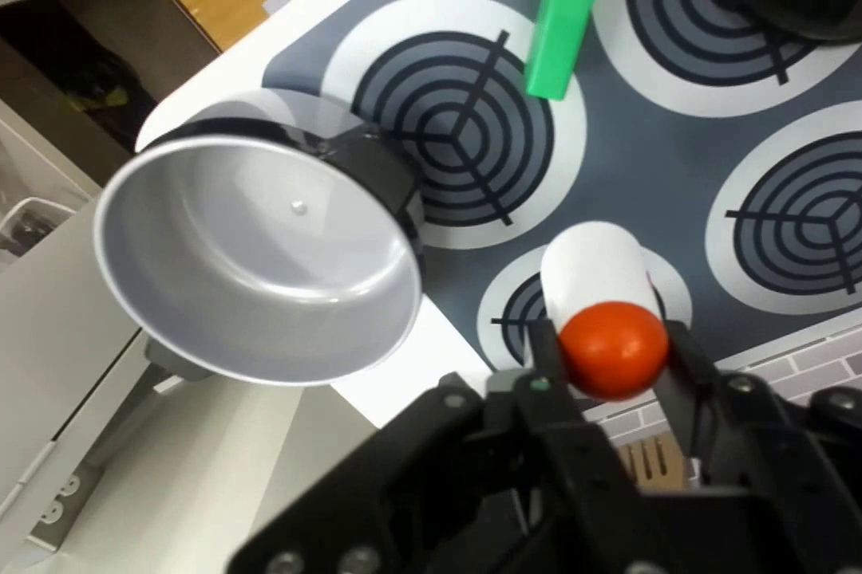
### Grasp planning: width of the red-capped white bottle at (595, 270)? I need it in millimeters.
30

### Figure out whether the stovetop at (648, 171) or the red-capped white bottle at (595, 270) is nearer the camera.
red-capped white bottle

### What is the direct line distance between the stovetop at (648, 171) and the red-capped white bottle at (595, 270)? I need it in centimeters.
11.6

